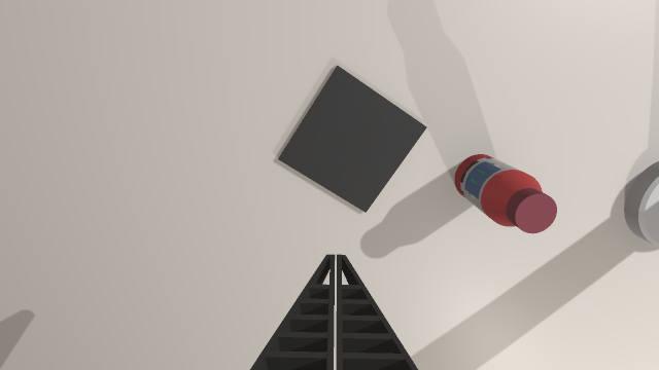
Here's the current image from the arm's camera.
Distance of the bottle located at (x=505, y=193) from the lens? Answer: 28 centimetres.
Which one is closer up, the tile located at (x=351, y=140) or point (x=647, y=283)? Answer: The tile located at (x=351, y=140).
What depth would a depth sensor at the camera report for point (x=173, y=31)? Answer: 31 centimetres.
Tell me the distance from the viewpoint to point (x=360, y=191). Answer: 35 centimetres.
What's the range from the camera to point (x=178, y=285)? Answer: 37 centimetres.
